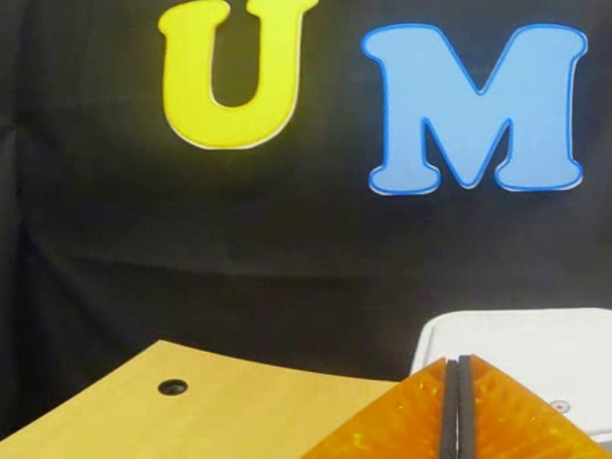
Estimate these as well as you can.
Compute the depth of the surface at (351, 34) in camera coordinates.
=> 23.5 inches or so.
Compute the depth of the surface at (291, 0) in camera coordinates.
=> 23.6 inches or so.
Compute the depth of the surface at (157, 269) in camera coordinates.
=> 32.3 inches or so.
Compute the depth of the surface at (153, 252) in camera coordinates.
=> 31.9 inches or so.
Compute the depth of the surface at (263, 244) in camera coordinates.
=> 29.3 inches or so.
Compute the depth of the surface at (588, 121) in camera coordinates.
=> 20.1 inches or so.
